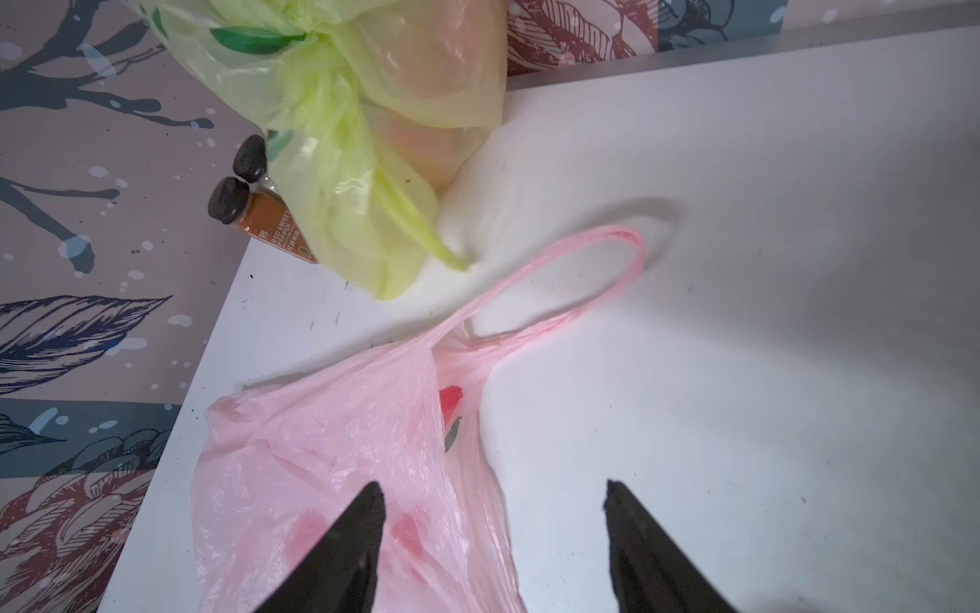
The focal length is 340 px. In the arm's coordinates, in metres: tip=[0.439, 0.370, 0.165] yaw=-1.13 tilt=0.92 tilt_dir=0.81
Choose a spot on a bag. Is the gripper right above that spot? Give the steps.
Bag: pixel (273, 486)
Where the gripper would land: (593, 471)
Gap right in the picture ≈ -0.299 m
Gap up in the picture ≈ -0.020 m
Picture right, in the arm's axes = (cos(yaw), sin(yaw)) = (cos(-1.13), sin(-1.13)) = (0.427, -0.904)
Picture up, in the arm's axes = (-sin(yaw), cos(yaw)) = (0.904, 0.427)
Move = gap right * picture right + gap up * picture up = -0.299 * (0.427, -0.904) + (-0.020) * (0.904, 0.427) = (-0.146, 0.262) m
New position = tip + move = (0.439, 0.370) + (-0.146, 0.262) = (0.293, 0.632) m
Length of the move = sqrt((-0.146)^2 + 0.262^2) = 0.300 m
Lined up (within 0.02 m)? 0.300 >= 0.02, so no
